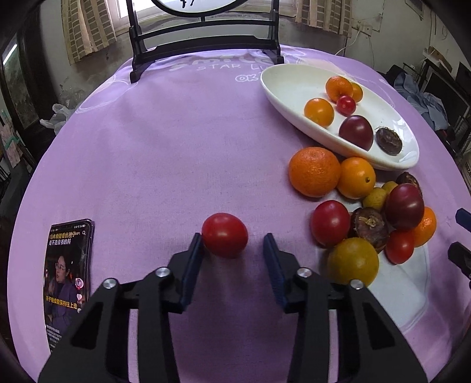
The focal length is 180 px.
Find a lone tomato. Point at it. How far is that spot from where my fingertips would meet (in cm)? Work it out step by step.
Where the fingertips would meet: at (232, 241), depth ≈ 13.1 cm
Lone tomato: at (224, 235), depth ≈ 10.6 cm
Ahead = object depth − fingertip depth = 10.6 − 13.1 = -2.5 cm
Right of the fingertips ≈ -0.5 cm
Down from the fingertips ≈ -1.0 cm
Distance = √(ahead² + right² + down²) = √((-2.5)² + (-0.5)² + (-1.0)²) = 2.7 cm
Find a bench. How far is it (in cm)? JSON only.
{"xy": [177, 141], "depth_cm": 18.1}
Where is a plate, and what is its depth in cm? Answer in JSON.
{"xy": [283, 88], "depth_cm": 23.1}
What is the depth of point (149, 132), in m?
0.191
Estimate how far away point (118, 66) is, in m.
0.739
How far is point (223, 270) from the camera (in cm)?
11.5
